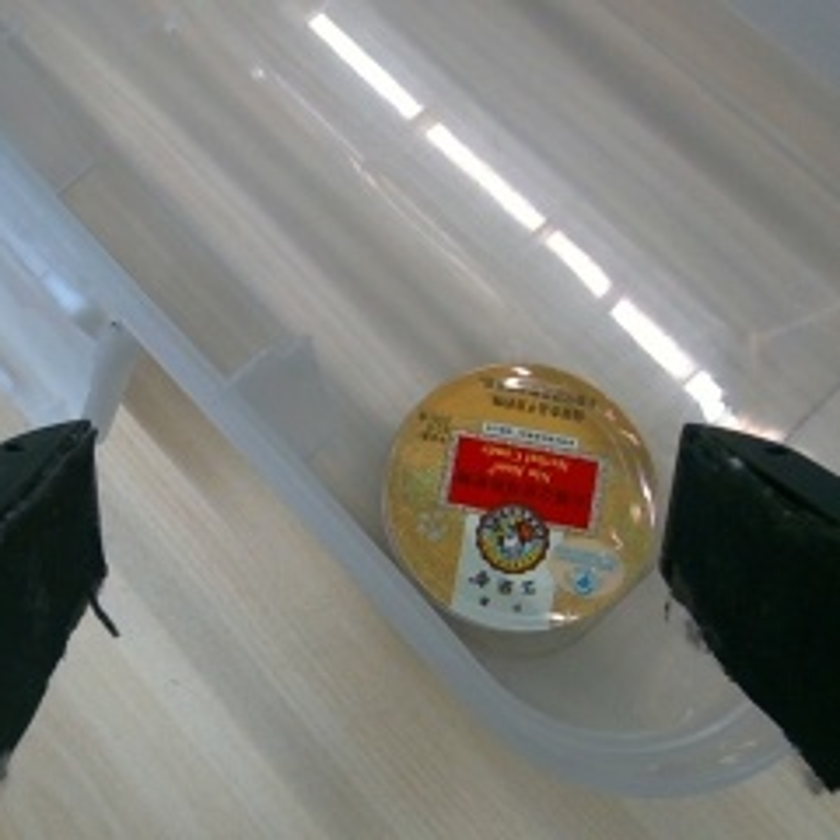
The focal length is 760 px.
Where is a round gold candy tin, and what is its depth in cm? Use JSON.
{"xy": [523, 516], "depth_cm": 19.3}
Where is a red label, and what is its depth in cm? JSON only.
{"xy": [505, 474], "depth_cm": 19.6}
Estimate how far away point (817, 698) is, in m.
0.070
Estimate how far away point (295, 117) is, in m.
0.251
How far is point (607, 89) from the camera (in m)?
0.244
